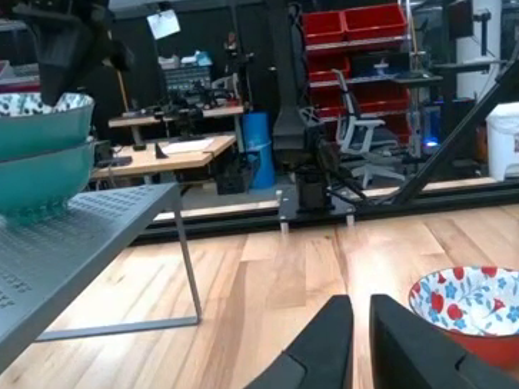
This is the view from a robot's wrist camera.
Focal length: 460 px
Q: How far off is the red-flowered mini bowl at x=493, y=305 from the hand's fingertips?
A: That's about 351 millimetres.
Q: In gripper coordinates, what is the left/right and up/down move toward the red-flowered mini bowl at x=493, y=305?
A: It's 148 millimetres right and 147 millimetres down.
